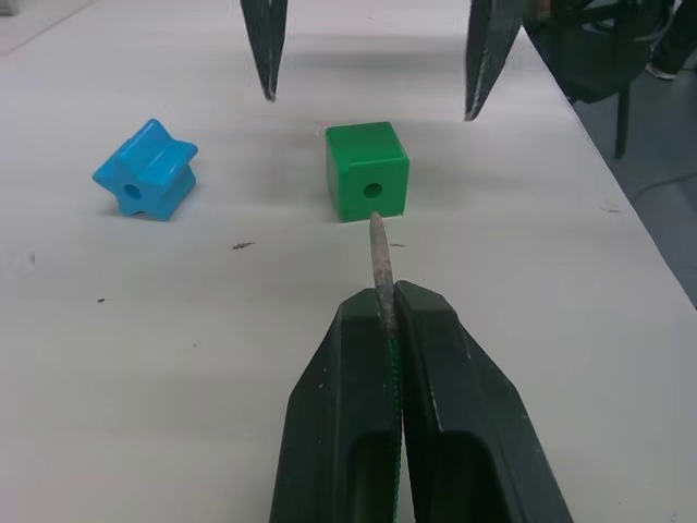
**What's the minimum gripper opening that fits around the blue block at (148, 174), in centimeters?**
~3.7 centimeters

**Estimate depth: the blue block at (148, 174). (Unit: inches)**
~6.4 inches

